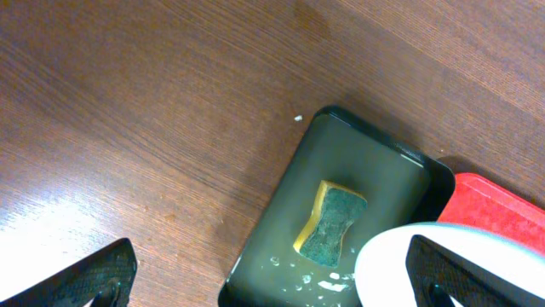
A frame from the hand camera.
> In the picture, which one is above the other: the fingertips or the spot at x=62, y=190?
the spot at x=62, y=190
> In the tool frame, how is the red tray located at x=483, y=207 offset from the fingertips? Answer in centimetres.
right by 28.1, down by 15.3, forward by 22.7
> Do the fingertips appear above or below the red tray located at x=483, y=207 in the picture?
below
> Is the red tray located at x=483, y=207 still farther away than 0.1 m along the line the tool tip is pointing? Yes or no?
yes
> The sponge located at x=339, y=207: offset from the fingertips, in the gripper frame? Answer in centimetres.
right by 7.7, down by 12.7, forward by 19.2
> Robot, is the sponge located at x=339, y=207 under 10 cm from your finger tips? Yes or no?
no
